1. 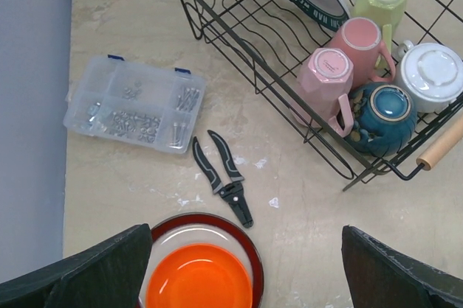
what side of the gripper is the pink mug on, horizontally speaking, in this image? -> right
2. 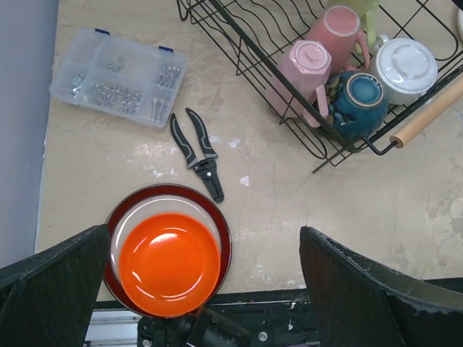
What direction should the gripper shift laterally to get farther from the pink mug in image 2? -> left
